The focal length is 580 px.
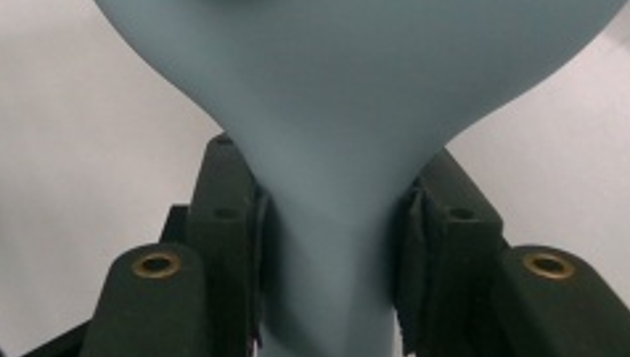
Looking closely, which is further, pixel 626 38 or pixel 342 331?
pixel 626 38

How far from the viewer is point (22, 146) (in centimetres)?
22.6

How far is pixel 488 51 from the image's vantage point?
6.7cm

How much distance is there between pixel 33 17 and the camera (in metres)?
0.269

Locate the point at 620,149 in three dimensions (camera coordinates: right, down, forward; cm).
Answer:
(10.9, -1.1, 21.4)

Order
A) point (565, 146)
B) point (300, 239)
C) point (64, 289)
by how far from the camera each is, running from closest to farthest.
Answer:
1. point (300, 239)
2. point (64, 289)
3. point (565, 146)

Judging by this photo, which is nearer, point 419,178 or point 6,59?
point 419,178

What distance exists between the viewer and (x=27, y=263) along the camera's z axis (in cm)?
19.8

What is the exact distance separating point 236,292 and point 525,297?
1.39 inches

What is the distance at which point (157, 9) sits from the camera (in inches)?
2.53

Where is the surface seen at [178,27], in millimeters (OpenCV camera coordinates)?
(-16, -17, 65)

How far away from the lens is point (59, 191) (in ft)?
0.699

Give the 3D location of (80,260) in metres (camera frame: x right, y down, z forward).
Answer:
(-0.082, 0.029, 0.197)

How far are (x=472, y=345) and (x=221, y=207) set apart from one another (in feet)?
0.126

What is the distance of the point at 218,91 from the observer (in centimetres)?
7.0

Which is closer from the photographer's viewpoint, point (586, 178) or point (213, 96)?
point (213, 96)

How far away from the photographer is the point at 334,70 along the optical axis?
0.068 m

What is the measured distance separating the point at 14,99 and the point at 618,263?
0.240 meters

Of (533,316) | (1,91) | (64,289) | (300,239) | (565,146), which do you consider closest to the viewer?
(533,316)

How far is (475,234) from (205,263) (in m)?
0.035

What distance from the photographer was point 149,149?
0.222m

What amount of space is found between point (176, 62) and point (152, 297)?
2.8 cm

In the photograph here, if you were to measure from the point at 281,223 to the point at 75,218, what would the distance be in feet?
0.487
